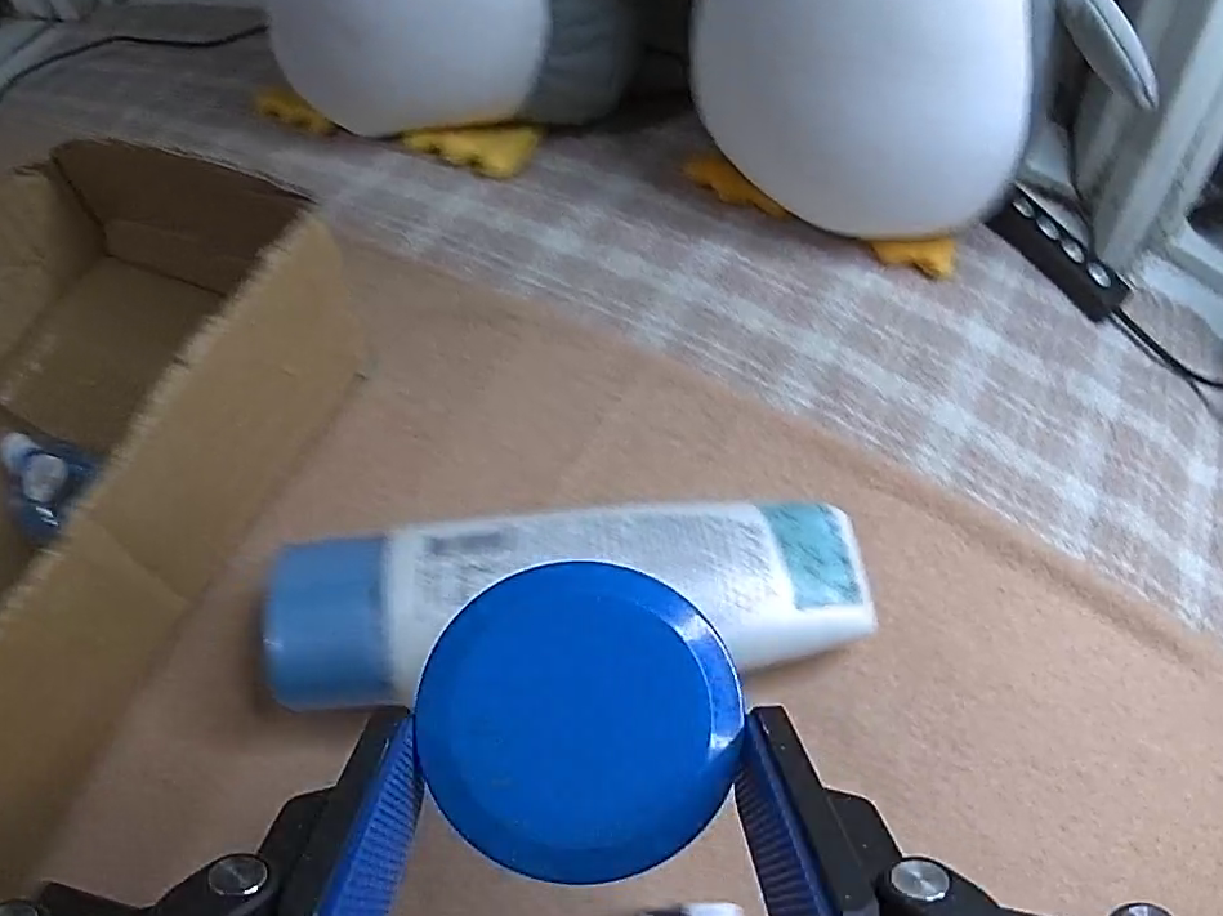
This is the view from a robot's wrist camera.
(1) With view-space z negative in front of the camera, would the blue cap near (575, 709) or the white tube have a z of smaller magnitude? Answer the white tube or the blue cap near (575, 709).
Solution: The blue cap.
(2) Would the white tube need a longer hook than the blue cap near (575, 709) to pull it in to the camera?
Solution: Yes.
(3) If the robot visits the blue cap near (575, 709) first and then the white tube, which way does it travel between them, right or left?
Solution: Left.
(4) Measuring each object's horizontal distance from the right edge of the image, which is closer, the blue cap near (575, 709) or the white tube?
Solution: The blue cap.
